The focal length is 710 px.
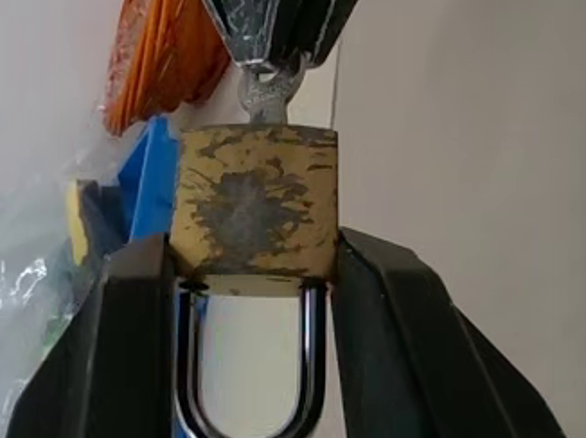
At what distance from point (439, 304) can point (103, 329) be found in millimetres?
35

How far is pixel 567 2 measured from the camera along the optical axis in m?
0.210

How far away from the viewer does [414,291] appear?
79 millimetres

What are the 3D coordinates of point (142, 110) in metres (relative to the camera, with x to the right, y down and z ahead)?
(-0.115, -0.083, 0.535)

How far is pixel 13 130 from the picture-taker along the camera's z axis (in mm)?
664

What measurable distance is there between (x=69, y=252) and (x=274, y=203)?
0.479 meters

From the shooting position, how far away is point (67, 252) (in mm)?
541

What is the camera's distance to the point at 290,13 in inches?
4.02

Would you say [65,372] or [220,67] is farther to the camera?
[220,67]

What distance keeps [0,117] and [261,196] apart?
63.9 centimetres

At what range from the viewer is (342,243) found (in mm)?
96

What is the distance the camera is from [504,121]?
223mm

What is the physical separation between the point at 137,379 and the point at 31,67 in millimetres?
695

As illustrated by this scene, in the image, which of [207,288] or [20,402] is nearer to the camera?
[20,402]

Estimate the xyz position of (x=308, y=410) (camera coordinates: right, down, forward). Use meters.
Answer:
(0.002, 0.026, 0.098)

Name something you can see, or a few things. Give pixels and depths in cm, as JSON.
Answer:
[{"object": "key", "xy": [270, 97], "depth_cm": 10.8}, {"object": "brass padlock", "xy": [252, 200], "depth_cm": 9.7}]

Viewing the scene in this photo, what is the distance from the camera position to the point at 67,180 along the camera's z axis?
0.662m

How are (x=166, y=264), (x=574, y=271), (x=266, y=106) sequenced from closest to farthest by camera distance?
(x=166, y=264), (x=266, y=106), (x=574, y=271)
